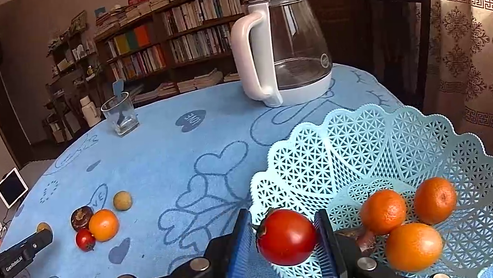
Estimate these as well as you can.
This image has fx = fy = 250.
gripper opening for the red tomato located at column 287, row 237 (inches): 1
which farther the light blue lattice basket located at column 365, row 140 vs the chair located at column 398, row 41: chair
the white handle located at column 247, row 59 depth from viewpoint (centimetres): 33
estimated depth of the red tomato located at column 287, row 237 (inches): 4
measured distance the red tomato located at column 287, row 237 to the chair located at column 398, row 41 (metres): 1.23
